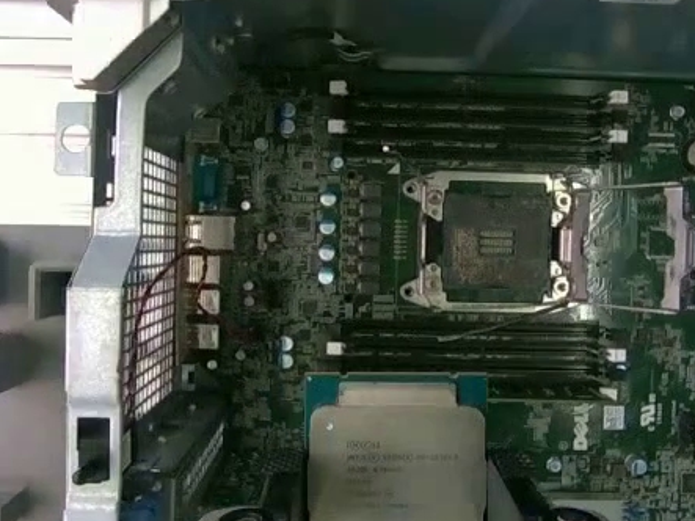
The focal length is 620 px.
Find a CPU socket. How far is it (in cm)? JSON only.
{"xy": [498, 236], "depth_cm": 33.9}
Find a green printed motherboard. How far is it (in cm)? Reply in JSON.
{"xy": [540, 236], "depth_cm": 33.8}
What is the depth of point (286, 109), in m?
0.332
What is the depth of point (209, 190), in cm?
32.8
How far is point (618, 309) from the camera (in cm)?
34.2
